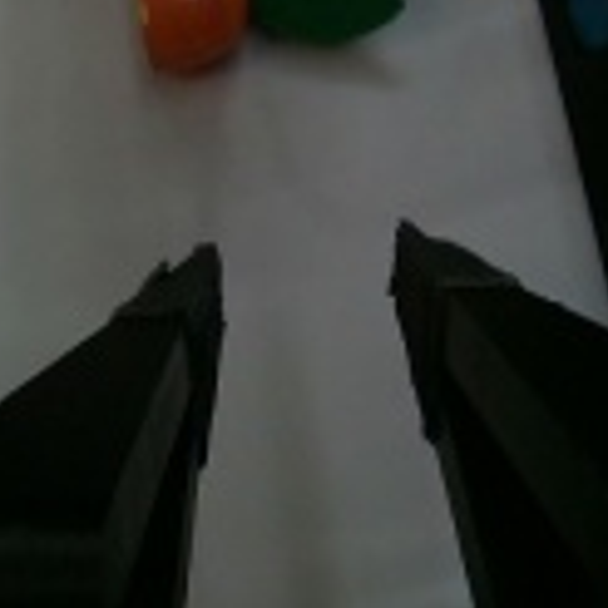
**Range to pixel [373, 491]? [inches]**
10.1 inches.

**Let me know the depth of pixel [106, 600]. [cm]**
7.4 centimeters.

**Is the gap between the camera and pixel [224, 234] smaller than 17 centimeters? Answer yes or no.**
No.

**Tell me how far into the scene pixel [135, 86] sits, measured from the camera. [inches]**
11.4 inches.

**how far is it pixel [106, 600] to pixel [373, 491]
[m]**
0.188 meters.

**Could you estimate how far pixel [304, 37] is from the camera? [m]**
0.271 meters.

